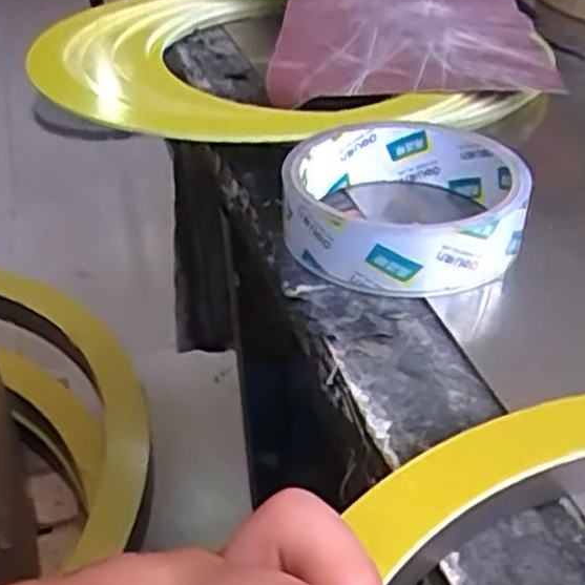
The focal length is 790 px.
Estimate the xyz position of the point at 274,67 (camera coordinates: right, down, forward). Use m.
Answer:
(-0.008, -0.108, 0.382)

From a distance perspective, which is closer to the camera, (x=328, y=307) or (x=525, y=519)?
(x=525, y=519)

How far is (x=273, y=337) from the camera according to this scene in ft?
1.66

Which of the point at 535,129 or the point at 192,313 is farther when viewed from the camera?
the point at 192,313

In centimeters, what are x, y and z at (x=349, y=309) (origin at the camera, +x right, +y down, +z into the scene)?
(1.9, 0.6, 26.3)

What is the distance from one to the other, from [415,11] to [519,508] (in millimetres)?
337

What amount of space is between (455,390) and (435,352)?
0.02 m

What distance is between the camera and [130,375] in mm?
1021

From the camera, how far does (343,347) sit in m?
0.25

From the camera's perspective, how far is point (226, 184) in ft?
1.13

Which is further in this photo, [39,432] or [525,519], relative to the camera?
[39,432]

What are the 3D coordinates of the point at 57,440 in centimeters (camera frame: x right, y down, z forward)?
(-30.8, 19.5, 103.9)

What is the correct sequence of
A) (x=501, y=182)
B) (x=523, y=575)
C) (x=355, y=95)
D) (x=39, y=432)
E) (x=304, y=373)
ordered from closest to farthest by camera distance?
(x=523, y=575) < (x=501, y=182) < (x=355, y=95) < (x=304, y=373) < (x=39, y=432)

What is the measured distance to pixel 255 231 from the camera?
1.036ft

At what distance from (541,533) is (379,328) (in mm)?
87

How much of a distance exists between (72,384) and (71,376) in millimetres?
13

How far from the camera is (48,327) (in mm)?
1104

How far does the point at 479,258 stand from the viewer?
0.26 metres

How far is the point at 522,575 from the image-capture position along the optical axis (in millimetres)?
178

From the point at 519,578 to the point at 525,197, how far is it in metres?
0.14

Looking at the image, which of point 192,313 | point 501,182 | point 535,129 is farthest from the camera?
point 192,313

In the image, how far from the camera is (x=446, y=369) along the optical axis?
238mm

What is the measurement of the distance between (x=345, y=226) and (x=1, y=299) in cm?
96.8
